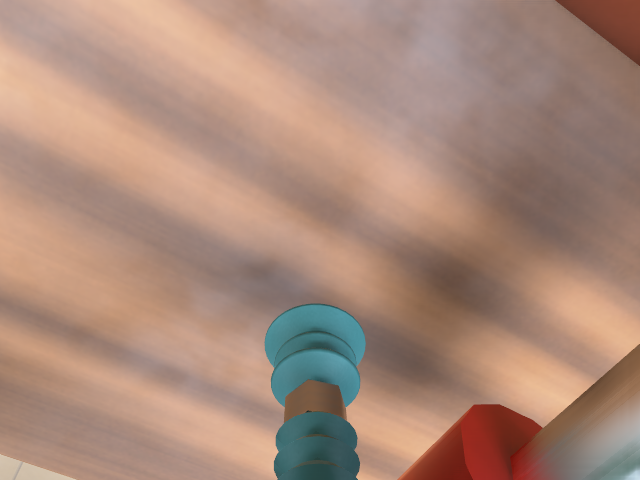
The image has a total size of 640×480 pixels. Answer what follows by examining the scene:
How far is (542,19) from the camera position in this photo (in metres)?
0.12

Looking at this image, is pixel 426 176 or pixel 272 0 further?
pixel 426 176

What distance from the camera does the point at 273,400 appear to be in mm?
184

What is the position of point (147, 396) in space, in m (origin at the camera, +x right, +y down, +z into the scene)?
(-0.064, 0.058, 0.182)

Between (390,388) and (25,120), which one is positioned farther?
(390,388)

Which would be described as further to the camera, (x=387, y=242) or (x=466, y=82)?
(x=387, y=242)

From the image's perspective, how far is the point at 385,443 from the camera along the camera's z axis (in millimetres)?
196

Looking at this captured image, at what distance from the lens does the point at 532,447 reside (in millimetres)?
106

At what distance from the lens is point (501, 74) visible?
0.13 meters

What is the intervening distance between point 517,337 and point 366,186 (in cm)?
7.9

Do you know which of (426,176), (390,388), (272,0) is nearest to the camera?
(272,0)

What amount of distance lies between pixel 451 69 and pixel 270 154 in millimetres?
53

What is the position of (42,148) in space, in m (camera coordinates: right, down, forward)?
(-0.077, -0.025, 0.137)

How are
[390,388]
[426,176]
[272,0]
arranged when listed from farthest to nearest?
[390,388]
[426,176]
[272,0]

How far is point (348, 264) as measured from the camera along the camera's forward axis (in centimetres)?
15.7

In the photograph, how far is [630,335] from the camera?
6.78 inches

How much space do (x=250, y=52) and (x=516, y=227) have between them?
0.305 ft

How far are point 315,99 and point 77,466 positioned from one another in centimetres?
17.5

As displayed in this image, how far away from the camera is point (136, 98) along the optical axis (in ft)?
0.43

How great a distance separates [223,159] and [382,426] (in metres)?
0.12

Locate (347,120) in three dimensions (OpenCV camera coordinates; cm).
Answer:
(0.8, -3.3, 13.5)

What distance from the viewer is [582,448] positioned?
0.09m

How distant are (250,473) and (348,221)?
0.397 ft
